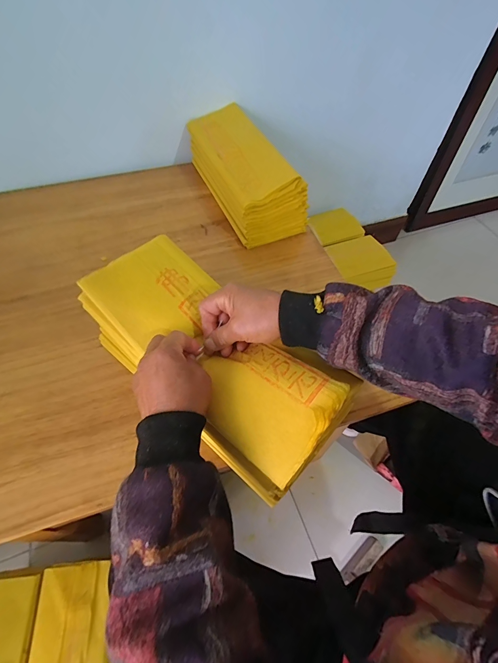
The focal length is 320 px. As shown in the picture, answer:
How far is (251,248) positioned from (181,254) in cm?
19.5

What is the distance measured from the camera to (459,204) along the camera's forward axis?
4.156 ft

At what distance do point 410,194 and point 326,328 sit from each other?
3.454 feet

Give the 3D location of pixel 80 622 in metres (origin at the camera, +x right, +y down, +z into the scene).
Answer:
(-0.255, 0.440, 0.485)

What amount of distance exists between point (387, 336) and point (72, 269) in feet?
1.694

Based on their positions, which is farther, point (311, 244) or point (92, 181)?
point (92, 181)

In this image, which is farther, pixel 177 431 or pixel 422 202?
pixel 422 202

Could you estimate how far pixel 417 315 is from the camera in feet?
0.890

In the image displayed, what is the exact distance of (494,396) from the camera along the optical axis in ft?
0.827

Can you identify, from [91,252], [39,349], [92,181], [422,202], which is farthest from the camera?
[422,202]

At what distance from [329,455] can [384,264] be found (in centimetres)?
51.2

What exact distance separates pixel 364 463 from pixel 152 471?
0.721 metres

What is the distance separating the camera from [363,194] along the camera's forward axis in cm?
111.3

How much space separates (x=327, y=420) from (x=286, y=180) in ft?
1.360

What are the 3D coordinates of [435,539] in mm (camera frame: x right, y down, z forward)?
(185, 207, 319)

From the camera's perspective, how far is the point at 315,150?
41.02 inches

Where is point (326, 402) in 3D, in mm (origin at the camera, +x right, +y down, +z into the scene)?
(68, 63, 284)

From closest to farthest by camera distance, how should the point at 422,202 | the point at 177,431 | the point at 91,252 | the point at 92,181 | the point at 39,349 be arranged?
the point at 177,431
the point at 39,349
the point at 91,252
the point at 92,181
the point at 422,202

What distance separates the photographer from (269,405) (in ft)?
0.996

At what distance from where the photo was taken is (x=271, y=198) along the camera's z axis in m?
0.538

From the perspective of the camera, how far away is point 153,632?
194 millimetres

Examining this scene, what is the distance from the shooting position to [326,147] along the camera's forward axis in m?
1.026

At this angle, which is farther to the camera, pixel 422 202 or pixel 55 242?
pixel 422 202
